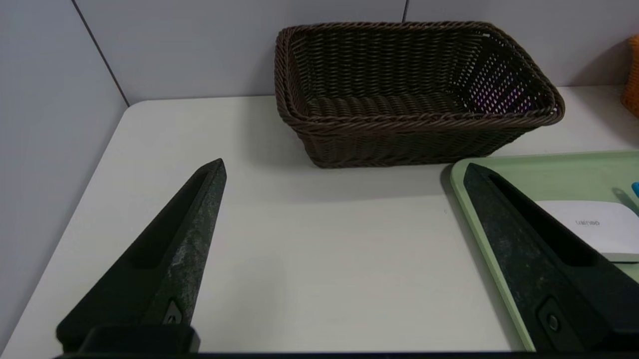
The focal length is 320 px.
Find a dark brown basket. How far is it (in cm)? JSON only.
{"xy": [409, 92], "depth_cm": 48.1}
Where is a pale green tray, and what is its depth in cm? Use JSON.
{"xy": [593, 176], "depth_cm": 39.0}
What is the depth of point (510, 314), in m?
0.28
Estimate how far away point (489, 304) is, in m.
0.29
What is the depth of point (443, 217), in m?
0.35
